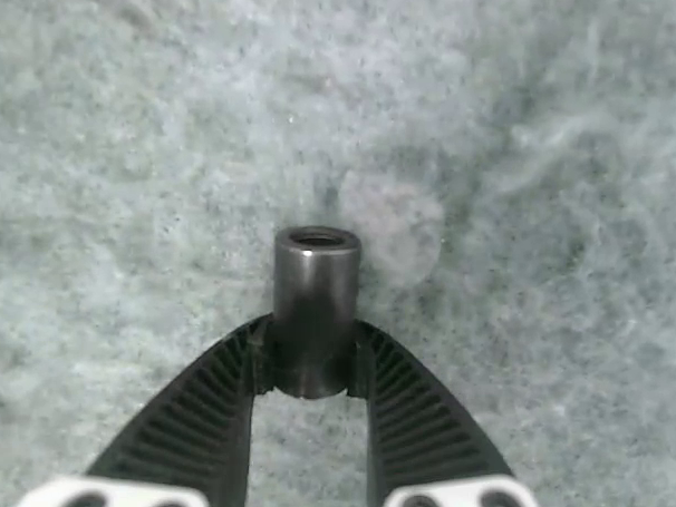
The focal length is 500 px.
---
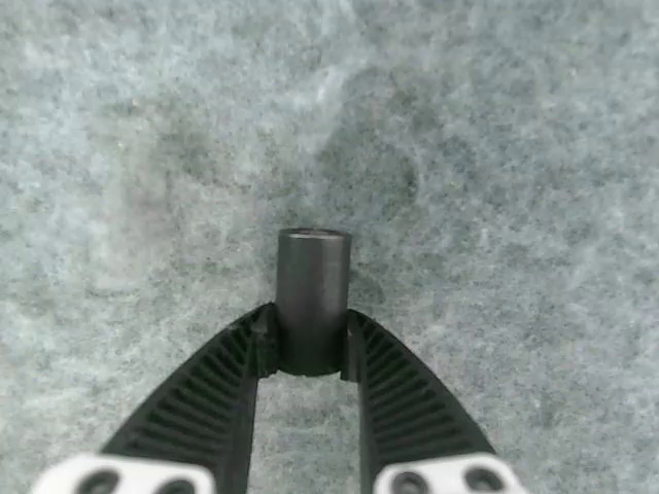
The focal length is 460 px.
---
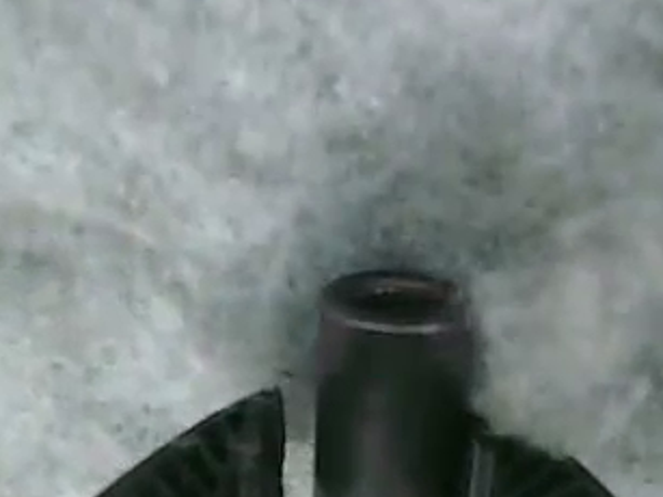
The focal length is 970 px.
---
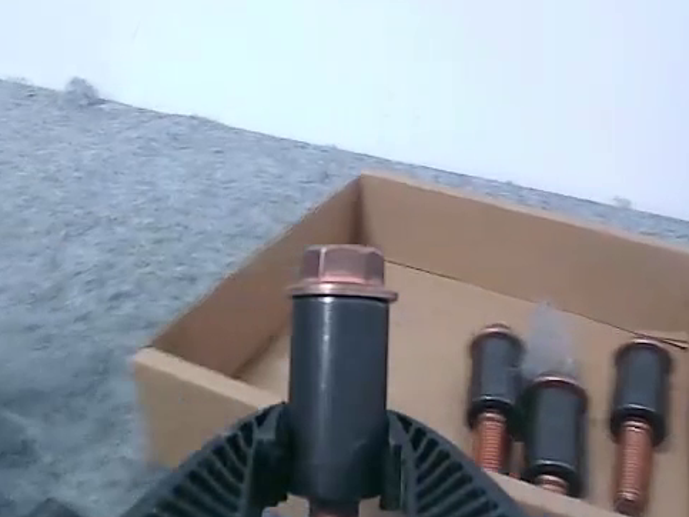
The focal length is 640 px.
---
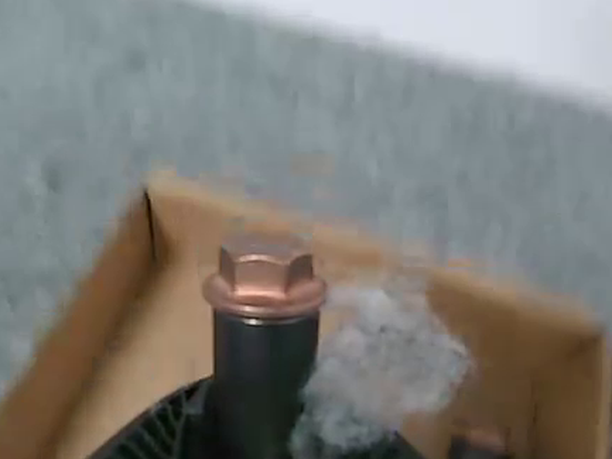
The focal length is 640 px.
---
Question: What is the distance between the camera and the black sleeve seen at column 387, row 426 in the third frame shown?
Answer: 11.1 centimetres

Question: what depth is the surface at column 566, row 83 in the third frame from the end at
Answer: 11.2 centimetres

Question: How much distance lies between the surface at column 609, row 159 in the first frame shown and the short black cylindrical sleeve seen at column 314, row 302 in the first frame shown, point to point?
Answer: 8.3 centimetres

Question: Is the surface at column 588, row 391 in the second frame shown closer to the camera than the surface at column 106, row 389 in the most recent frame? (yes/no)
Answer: yes

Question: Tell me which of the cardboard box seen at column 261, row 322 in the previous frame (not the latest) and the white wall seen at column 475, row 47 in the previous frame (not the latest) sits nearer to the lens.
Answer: the cardboard box

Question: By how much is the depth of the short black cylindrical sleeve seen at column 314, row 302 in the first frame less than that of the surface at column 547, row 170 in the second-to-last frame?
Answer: 29.6 centimetres

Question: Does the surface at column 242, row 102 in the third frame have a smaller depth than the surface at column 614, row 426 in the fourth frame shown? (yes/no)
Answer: yes

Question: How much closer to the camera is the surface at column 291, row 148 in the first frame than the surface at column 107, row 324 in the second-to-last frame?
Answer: 12.1 centimetres

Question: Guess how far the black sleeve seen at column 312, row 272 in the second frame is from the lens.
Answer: 11.4 centimetres

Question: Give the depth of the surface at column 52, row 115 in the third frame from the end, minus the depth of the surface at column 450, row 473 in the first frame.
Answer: 3.6 centimetres

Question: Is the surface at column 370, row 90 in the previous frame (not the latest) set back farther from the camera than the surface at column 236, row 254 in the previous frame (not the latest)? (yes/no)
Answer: yes

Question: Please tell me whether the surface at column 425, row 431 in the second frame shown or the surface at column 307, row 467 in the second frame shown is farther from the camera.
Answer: the surface at column 307, row 467 in the second frame shown

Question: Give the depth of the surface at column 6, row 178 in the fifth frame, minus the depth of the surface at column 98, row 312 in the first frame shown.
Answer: 13.4 centimetres

